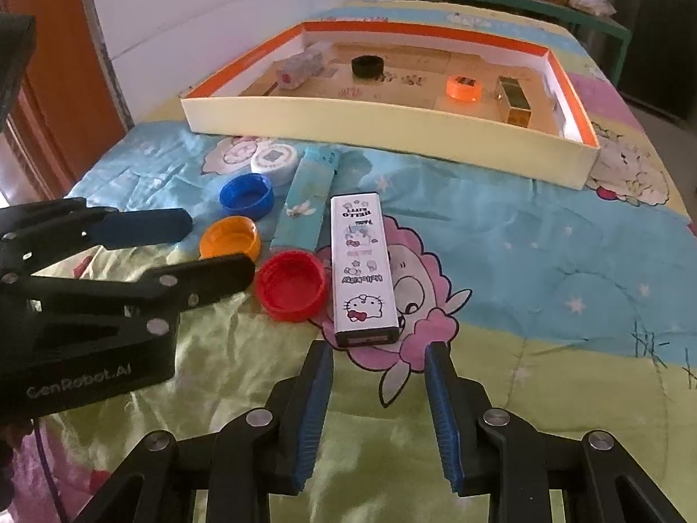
Operator: Tell me if the white Hello Kitty box located at [360, 272] would slide into a 4 centimeters opening without touching the sides. Answer yes or no.
Robot: yes
Operator: What's the length of the vector from the red cap located at [291, 282] to the white Hello Kitty box located at [360, 272]?
Robot: roughly 3.2 centimeters
Operator: Tell which is farther away: the white Hello Kitty box located at [360, 272] or the orange cap located at [464, 88].
Robot: the orange cap
